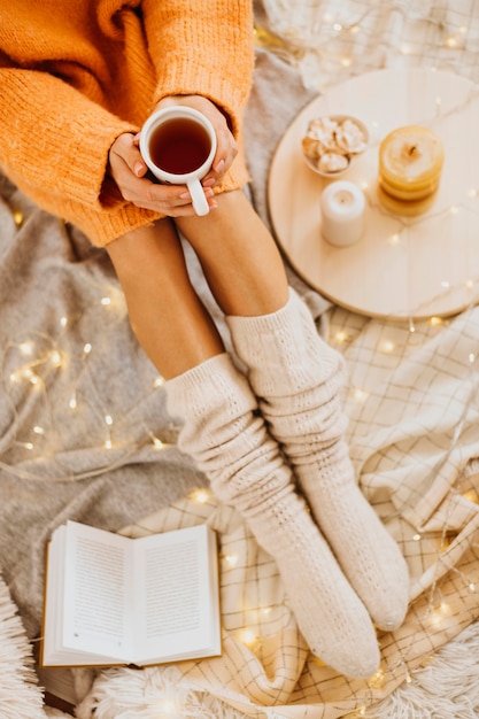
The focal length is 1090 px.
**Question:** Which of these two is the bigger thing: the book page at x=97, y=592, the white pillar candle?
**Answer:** The book page.

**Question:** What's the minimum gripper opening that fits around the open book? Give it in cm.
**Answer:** 24 cm.

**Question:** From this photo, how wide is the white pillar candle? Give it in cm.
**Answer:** 6 cm.

